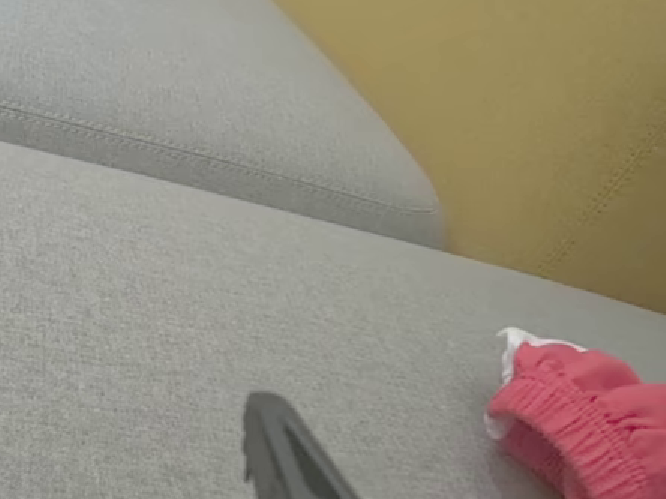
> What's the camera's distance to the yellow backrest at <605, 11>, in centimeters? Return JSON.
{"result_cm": 71.5}
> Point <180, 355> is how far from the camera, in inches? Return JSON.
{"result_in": 10.2}
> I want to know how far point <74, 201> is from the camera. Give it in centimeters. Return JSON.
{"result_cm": 33.2}
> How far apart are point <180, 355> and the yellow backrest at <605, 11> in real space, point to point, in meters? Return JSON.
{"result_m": 0.573}
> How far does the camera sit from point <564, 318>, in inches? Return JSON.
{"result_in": 18.6}
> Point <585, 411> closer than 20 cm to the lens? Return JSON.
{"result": false}
